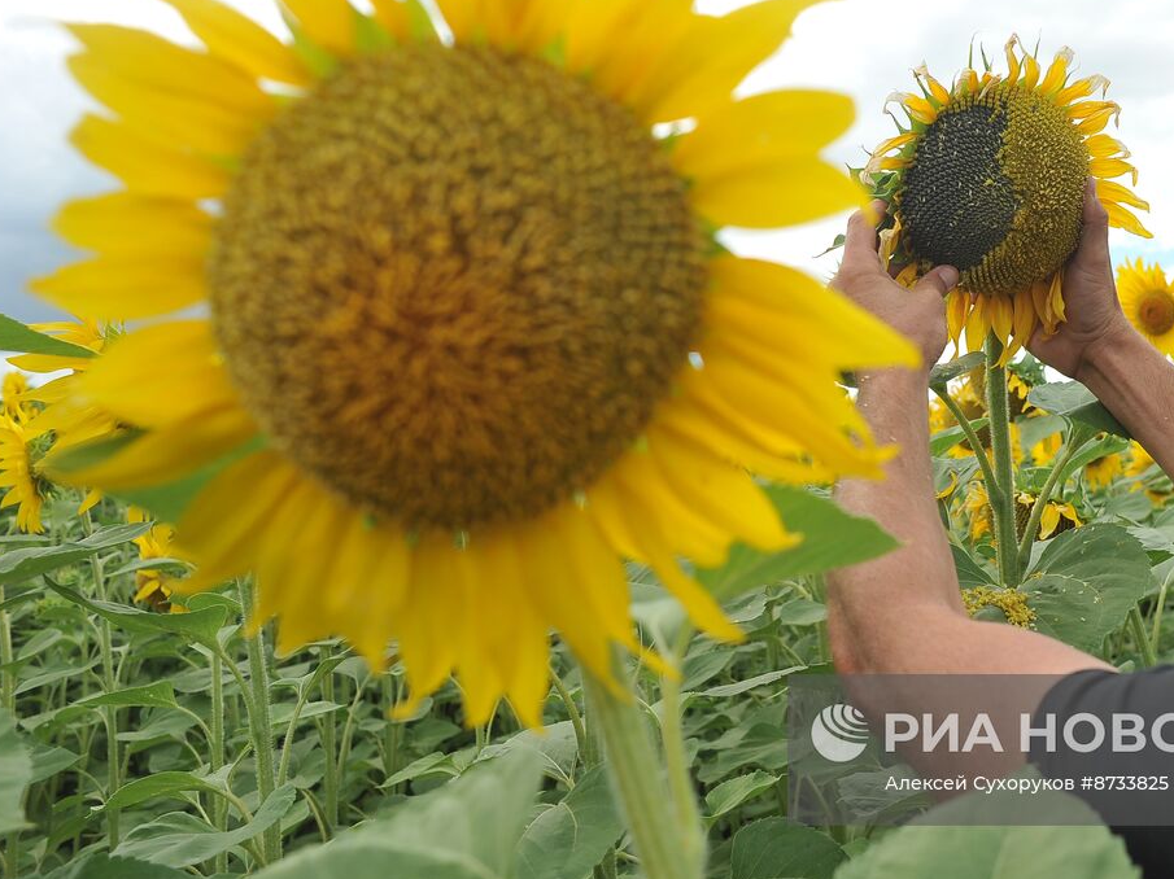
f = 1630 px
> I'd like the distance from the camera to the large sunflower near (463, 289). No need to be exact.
The large sunflower near (463, 289) sits about 19 inches away.
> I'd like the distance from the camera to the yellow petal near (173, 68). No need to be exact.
The yellow petal near (173, 68) sits about 20 inches away.
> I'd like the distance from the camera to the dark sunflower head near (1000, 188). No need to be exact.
The dark sunflower head near (1000, 188) sits about 37 inches away.
